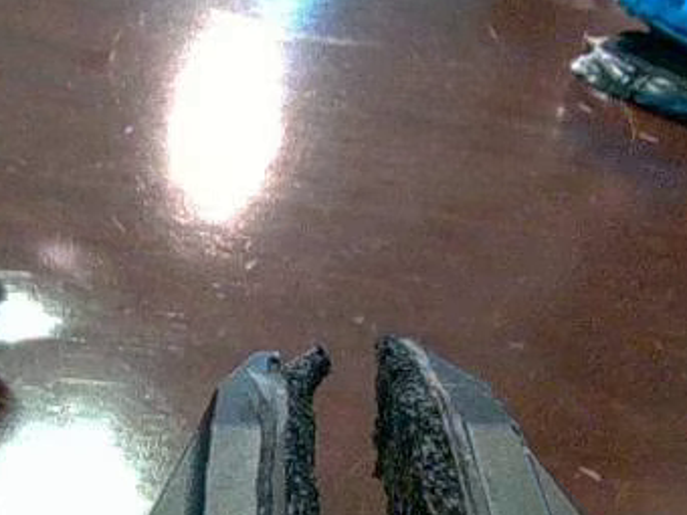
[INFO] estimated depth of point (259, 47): 26 centimetres
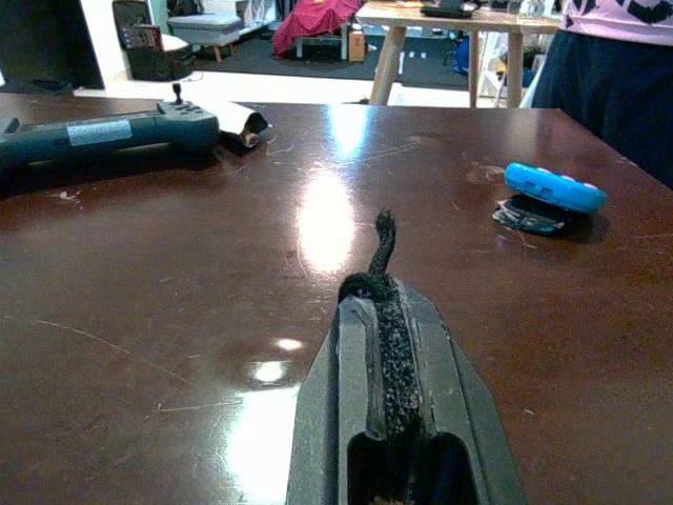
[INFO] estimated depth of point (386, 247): 12 centimetres
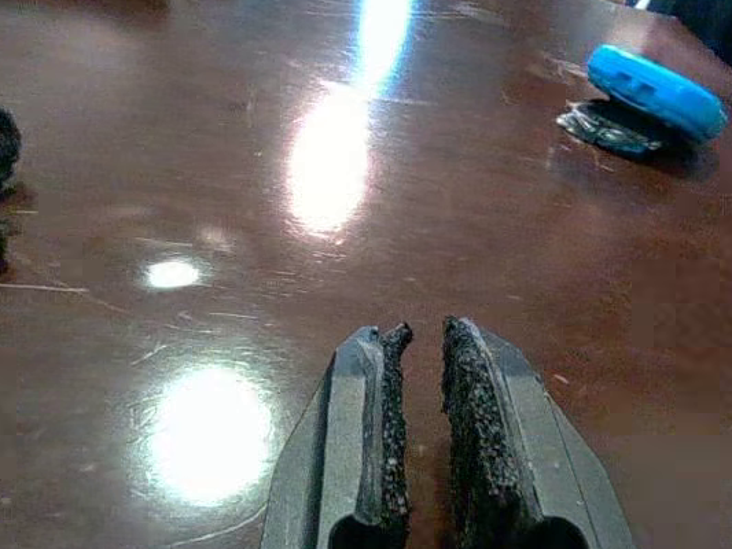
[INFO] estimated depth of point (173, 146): 21 centimetres
